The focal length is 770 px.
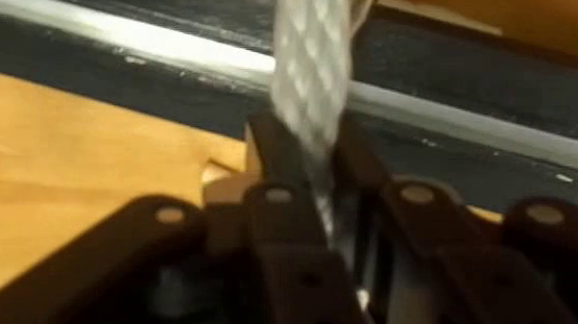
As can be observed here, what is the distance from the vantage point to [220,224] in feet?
0.424

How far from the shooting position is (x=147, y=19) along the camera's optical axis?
28.5 centimetres

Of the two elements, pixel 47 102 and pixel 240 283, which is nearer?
pixel 240 283

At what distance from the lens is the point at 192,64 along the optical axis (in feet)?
0.969

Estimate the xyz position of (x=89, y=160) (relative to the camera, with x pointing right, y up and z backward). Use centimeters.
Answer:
(-10.6, 0.0, -39.8)

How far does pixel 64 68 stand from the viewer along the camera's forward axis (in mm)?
300

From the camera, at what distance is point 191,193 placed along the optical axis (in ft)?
1.322

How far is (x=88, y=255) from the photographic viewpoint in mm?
108

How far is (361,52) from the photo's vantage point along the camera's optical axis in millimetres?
289

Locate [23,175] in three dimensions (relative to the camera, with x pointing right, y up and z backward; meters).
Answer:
(-0.146, -0.008, -0.409)

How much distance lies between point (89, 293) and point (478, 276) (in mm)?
50

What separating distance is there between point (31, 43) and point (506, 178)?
194 mm

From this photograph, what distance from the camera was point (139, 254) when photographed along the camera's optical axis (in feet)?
0.360

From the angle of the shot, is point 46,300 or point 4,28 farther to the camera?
point 4,28

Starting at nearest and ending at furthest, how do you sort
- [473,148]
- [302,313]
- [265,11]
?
[302,313]
[265,11]
[473,148]

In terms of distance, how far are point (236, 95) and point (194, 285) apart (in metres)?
0.186

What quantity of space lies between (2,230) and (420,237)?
36.2 centimetres
